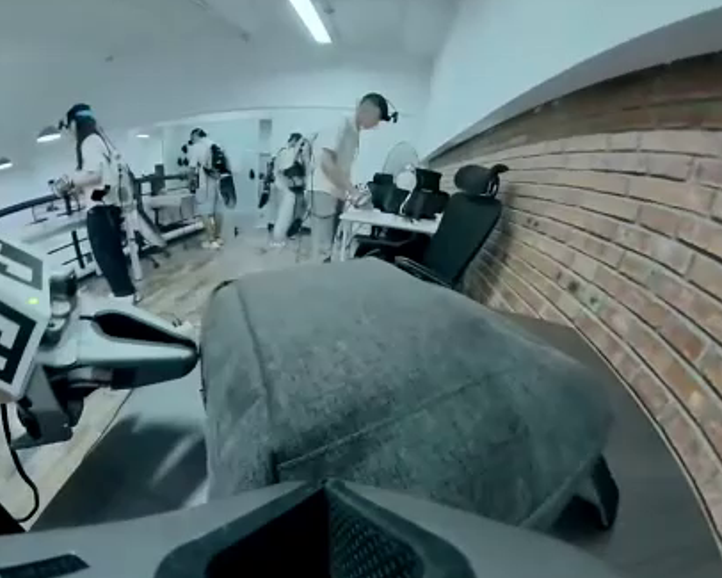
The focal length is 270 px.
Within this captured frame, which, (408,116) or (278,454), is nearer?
(278,454)

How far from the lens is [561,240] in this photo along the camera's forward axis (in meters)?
0.78

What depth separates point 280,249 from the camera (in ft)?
11.66

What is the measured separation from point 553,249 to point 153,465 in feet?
3.55

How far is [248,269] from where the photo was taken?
274.8 cm

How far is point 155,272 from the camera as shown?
240.9 centimetres

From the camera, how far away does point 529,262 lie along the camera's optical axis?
0.96 meters

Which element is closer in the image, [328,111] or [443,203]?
[443,203]

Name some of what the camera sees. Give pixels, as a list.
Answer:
- backpack [377, 370]

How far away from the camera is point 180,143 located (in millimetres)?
4204

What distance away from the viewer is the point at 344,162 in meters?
1.85

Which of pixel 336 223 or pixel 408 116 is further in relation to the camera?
pixel 408 116

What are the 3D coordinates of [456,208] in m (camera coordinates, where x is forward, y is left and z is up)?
(1.438, -0.507, 0.435)

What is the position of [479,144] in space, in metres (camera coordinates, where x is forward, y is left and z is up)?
(1.737, -0.800, 0.990)

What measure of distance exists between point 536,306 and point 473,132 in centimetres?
132.3

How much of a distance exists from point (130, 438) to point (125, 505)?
7.7 centimetres

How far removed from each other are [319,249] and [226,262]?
1.51 metres

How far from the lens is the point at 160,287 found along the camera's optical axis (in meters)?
2.13
